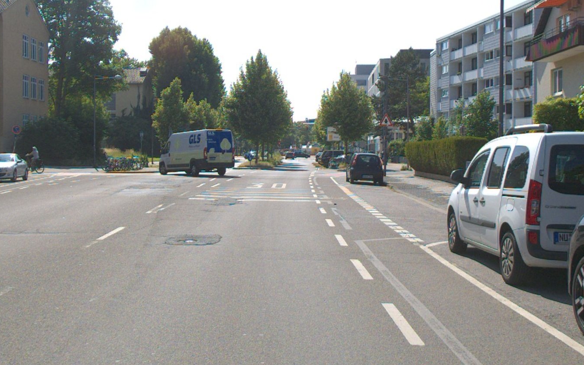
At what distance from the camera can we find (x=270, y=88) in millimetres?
61911

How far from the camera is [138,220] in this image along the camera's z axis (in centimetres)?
1507

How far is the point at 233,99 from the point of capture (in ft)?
203

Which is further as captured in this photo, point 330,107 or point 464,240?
point 330,107

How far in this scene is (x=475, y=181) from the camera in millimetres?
10577

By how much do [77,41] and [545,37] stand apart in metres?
47.9

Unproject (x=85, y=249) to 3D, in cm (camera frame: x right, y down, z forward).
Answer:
(-313, 97, 1054)

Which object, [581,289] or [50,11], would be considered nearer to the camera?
[581,289]

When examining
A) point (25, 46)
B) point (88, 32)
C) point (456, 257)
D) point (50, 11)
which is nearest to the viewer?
point (456, 257)

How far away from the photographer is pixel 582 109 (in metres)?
17.7

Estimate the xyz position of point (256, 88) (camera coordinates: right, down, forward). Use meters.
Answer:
(-3.07, -7.91, 61.01)

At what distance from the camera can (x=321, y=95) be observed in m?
61.4

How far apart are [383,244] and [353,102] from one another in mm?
49408

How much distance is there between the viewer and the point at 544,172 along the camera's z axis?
26.2 feet

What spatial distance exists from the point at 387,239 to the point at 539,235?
15.0 feet

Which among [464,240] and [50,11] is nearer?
[464,240]

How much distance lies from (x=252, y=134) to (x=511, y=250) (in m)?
53.2

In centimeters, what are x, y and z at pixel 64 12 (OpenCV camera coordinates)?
(-2410, -1715, 7284)

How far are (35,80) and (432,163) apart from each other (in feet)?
150

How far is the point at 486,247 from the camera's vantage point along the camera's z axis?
9.89m

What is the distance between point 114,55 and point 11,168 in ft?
140

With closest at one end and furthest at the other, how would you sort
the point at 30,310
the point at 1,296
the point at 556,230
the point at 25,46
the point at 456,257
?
the point at 30,310 → the point at 1,296 → the point at 556,230 → the point at 456,257 → the point at 25,46

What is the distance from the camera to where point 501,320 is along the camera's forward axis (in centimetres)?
662
